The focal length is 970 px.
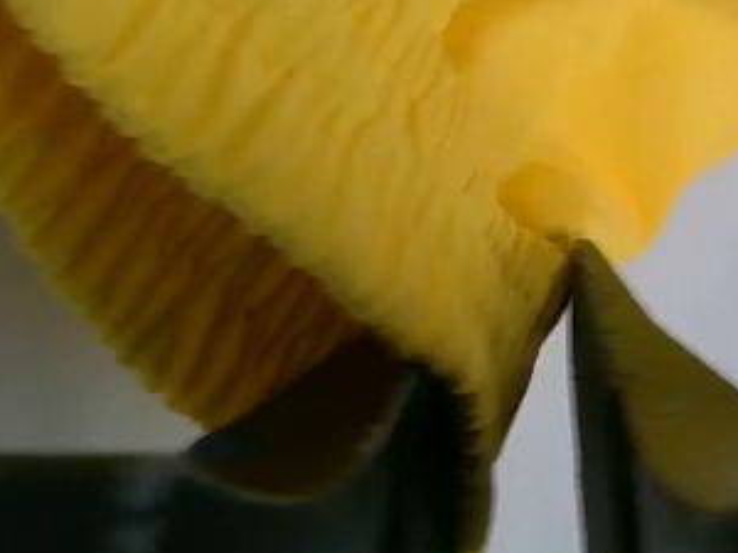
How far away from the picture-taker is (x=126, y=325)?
0.427 ft

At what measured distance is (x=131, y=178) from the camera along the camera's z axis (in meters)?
0.13

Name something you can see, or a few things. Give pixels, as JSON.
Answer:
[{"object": "gathered waistband", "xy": [217, 190]}]

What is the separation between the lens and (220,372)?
13.0 cm

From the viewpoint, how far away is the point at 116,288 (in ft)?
0.42

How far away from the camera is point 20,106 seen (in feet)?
0.40

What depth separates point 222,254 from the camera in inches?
5.10
